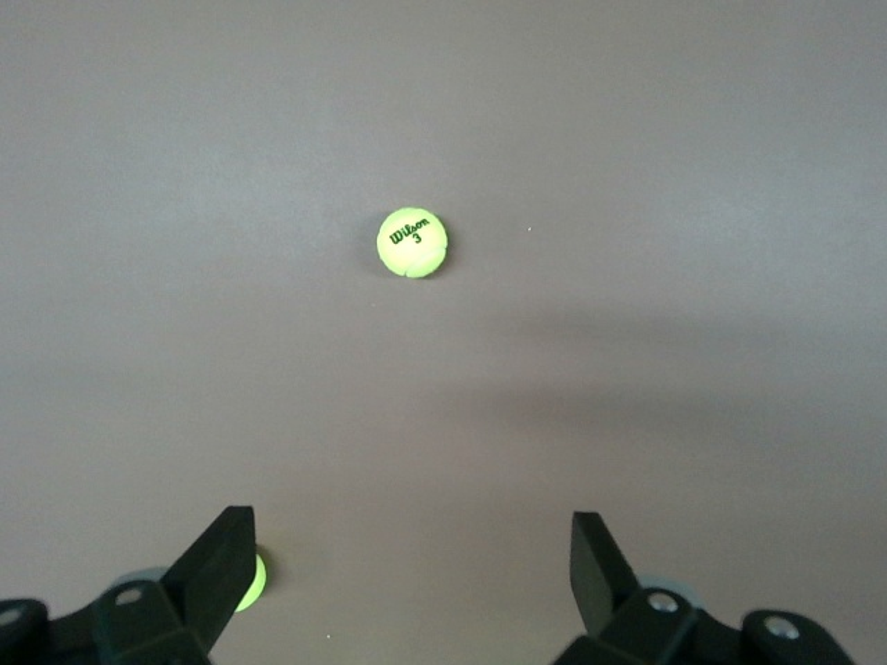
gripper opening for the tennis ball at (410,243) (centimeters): 7
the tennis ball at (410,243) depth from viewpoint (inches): 20
